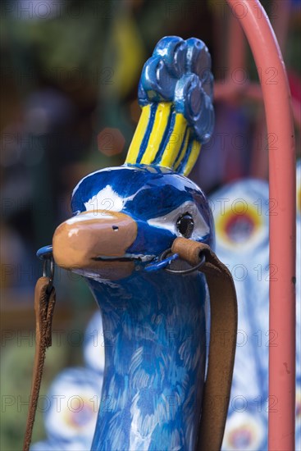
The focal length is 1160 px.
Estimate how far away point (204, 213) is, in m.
1.201
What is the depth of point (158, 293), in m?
1.168
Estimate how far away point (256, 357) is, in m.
1.564
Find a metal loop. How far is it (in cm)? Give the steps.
Position in the image: (47, 265)
Edge pixels: (44, 246), (48, 293)
Apparent size = √((48 - 44)² + (293 - 246)²) = 47 px
Physical size ≈ 4.9 cm
Depth = focal length × physical size / apparent size = 1160 × 4.9 / 47 = 120.9 cm
